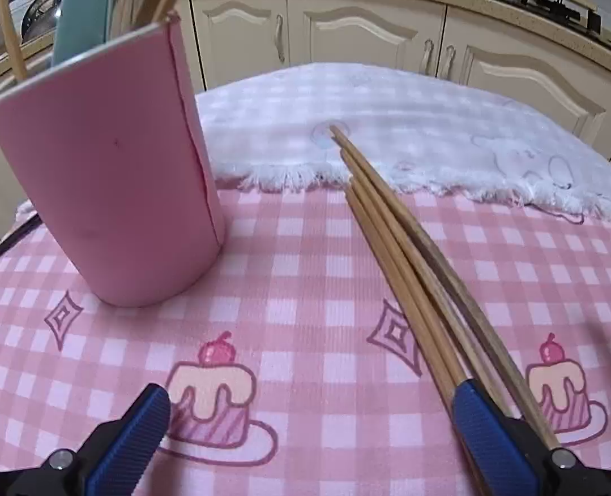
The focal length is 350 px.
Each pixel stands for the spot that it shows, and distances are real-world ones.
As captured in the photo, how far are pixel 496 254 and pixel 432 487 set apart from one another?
11.7cm

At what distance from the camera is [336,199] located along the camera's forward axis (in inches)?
7.36

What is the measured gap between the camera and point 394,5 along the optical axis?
1.930ft

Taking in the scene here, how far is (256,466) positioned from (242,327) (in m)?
0.056

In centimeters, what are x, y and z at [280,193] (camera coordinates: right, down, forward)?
(-1.4, -3.1, 19.2)

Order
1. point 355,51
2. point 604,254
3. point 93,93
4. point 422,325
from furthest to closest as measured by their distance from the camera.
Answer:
point 355,51, point 604,254, point 422,325, point 93,93

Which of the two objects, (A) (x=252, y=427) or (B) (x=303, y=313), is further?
(B) (x=303, y=313)

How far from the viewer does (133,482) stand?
0.234 ft

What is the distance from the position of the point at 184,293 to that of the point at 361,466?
104 millimetres

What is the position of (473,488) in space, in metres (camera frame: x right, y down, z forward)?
(0.059, 0.082, 0.090)

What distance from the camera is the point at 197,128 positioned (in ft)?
0.416

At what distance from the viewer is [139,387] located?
0.120 m

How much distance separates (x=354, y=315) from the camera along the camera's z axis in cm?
14.0

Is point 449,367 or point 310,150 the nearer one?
point 449,367

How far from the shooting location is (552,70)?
46.6 cm

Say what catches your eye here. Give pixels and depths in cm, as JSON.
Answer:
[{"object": "pink cylindrical holder", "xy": [103, 173], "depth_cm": 9.8}]

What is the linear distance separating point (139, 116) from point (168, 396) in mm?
94

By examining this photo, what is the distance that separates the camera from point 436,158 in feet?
0.686
